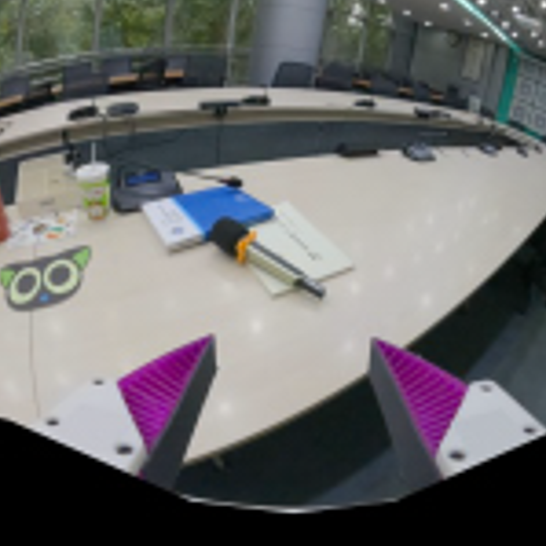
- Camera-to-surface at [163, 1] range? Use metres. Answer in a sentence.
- The distance from the camera to the surface at [163, 1] comes out to 3.6 meters.
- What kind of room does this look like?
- A conference or meeting room
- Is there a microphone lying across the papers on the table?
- Yes, a microphone is lying across the papers on the table.
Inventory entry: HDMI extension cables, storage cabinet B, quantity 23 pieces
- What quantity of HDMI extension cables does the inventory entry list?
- The entry lists 23 pieces.
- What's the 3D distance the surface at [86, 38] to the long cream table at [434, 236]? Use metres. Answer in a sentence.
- distance from the surface at [86, 38] to the long cream table at [434, 236] is roughly 5.5 meters
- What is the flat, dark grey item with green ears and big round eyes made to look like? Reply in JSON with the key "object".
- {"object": "cat face"}
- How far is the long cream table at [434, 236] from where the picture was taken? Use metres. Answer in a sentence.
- The depth at the long cream table at [434, 236] is 0.9 meters.
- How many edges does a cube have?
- 12 edges
